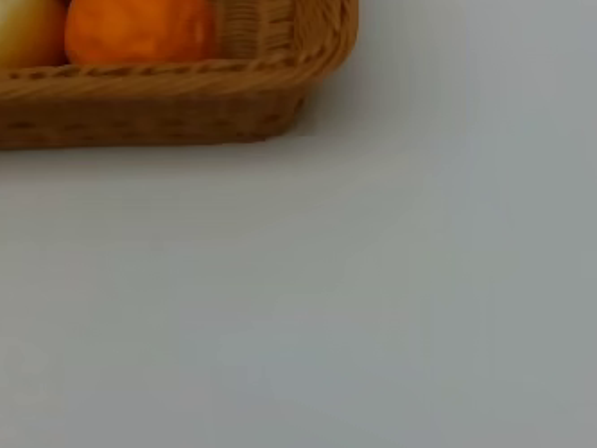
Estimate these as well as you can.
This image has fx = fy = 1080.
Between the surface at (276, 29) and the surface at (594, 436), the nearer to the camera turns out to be the surface at (594, 436).
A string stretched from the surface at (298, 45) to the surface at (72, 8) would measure 121 millimeters.
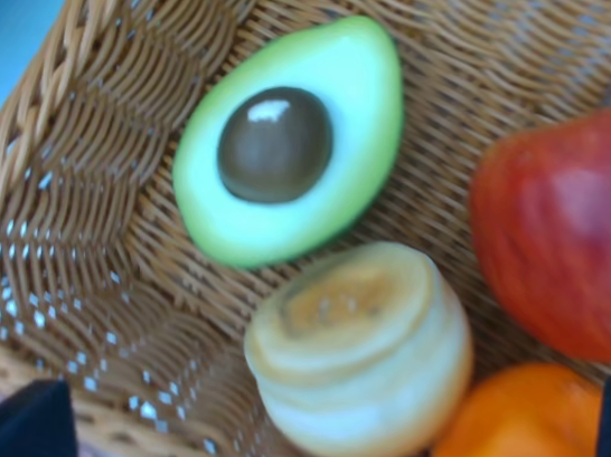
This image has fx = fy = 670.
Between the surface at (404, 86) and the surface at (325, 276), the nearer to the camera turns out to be the surface at (325, 276).
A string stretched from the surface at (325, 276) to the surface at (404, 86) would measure 84 millimeters.
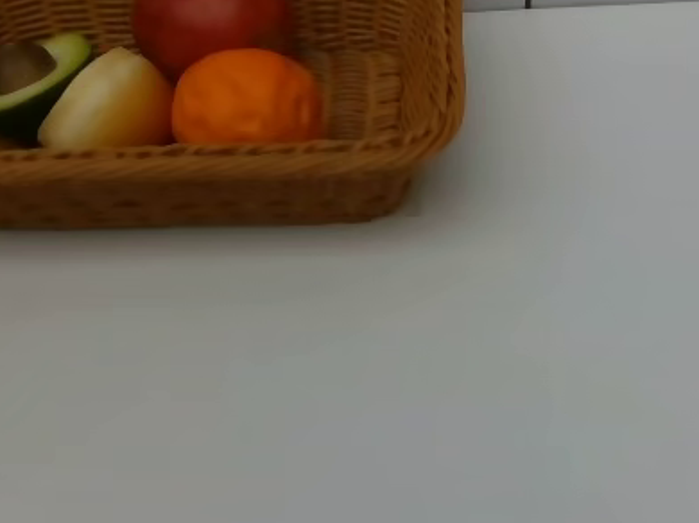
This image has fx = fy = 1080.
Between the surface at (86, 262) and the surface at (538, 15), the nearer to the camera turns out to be the surface at (86, 262).
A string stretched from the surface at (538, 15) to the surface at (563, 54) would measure 45 millimeters.
